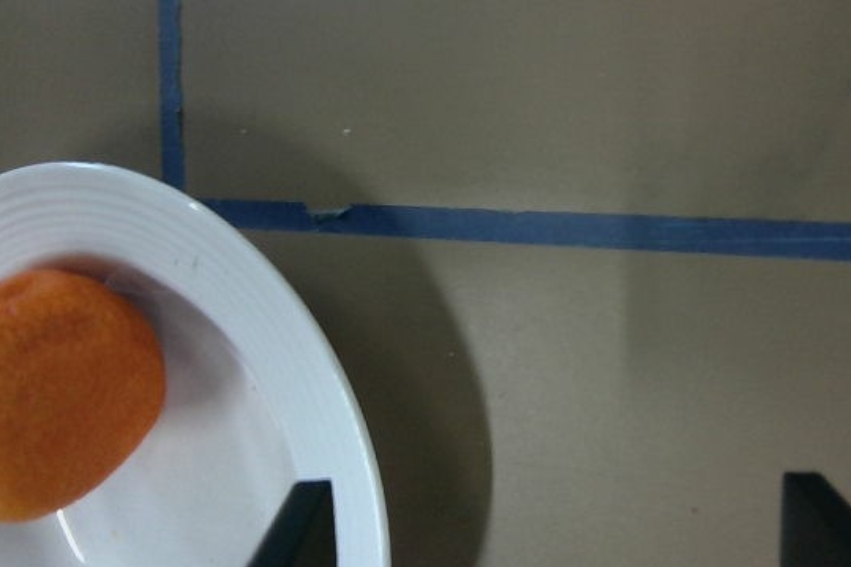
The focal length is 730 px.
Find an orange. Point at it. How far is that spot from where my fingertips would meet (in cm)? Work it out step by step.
Where the fingertips would meet: at (553, 492), depth ~ 16.0 cm
Orange: at (76, 354), depth ~ 21.8 cm
Ahead = object depth - fingertip depth = 21.8 - 16.0 = 5.8 cm
Right of the fingertips ~ -13.8 cm
Down from the fingertips ~ -2.0 cm
Straight-line distance = sqrt(ahead**2 + right**2 + down**2) = sqrt(5.8**2 + (-13.8)**2 + (-2.0)**2) = 15.1 cm
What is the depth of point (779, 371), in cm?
19.7
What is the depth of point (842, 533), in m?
0.120
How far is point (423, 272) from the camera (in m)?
0.229
